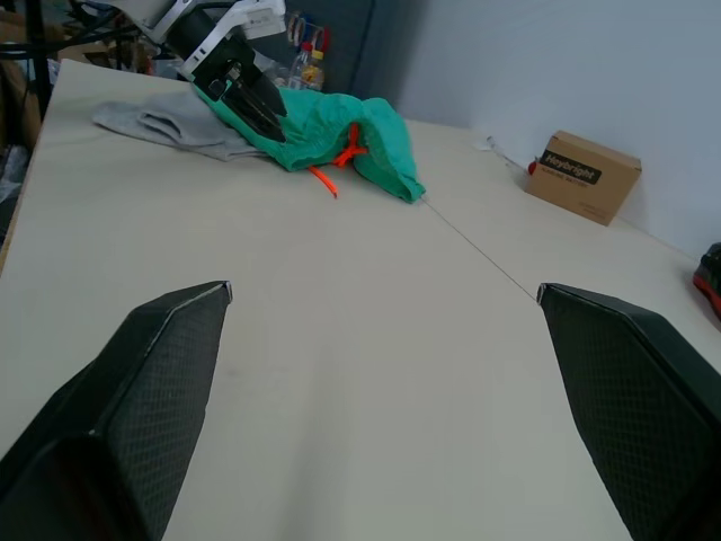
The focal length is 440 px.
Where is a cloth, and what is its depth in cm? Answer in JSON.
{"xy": [317, 124], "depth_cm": 47.7}
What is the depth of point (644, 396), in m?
0.07
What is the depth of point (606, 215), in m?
0.66
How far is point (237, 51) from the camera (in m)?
0.37
